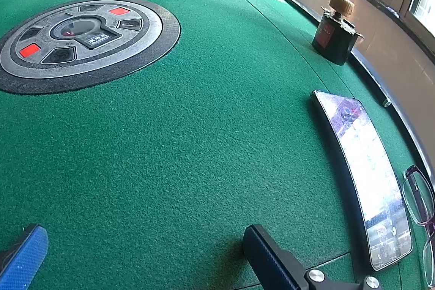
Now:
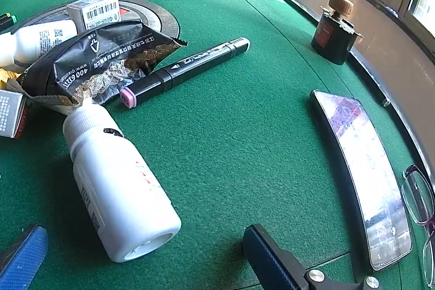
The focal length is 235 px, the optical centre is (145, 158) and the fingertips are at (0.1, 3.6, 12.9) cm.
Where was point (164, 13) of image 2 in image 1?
[165, 13]
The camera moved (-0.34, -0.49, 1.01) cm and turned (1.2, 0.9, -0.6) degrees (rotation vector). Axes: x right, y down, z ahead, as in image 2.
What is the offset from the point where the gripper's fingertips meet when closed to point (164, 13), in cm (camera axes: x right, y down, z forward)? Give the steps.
Match in image 1: (165, 13)
Lens distortion: too large to triangulate
Estimated depth ≈ 25.3 cm
Right of the camera ≈ 2.3 cm
Down from the camera ≈ -18.2 cm
From the fingertips = (right, down, depth) − fingertips = (2.3, -18.2, 25.3) − (0.1, 3.6, 12.9) = (2.2, -21.8, 12.4) cm
Between the fingers? no
